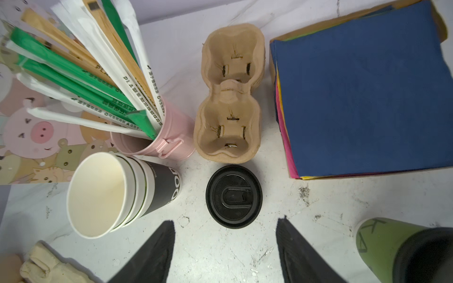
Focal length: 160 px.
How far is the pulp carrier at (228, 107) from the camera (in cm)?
26.4
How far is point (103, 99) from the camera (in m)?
0.222
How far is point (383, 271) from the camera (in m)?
0.155
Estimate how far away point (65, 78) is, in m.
0.192
